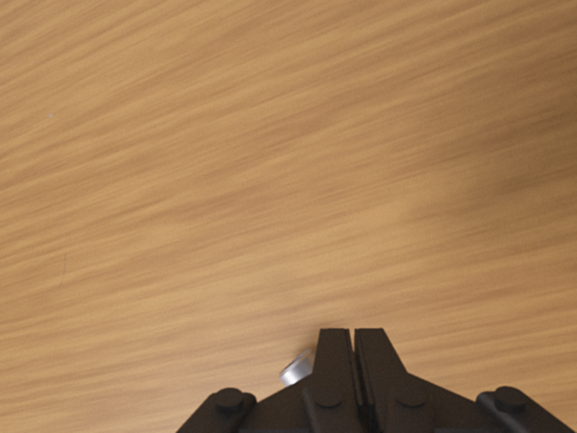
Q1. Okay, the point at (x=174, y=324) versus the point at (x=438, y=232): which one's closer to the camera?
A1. the point at (x=438, y=232)

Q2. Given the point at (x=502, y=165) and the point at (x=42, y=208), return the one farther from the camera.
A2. the point at (x=42, y=208)

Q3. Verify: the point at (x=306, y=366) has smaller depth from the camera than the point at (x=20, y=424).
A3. yes

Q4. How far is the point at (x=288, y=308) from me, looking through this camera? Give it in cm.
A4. around 15.0 cm

